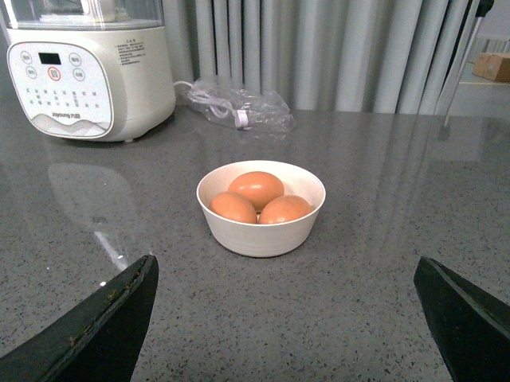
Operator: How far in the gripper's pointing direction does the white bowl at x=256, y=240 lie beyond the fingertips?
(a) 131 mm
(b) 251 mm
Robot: (a)
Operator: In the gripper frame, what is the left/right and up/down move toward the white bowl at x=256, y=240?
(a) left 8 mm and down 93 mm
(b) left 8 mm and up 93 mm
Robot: (a)
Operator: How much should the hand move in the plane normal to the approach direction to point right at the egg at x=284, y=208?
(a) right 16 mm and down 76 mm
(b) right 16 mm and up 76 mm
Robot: (a)
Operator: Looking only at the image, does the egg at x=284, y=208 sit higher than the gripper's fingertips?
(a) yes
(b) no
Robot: (a)
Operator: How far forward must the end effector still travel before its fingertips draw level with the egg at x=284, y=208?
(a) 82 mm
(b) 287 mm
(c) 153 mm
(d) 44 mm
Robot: (c)
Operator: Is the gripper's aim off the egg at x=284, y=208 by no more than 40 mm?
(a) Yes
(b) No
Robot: (b)
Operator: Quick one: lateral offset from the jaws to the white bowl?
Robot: left 8 mm
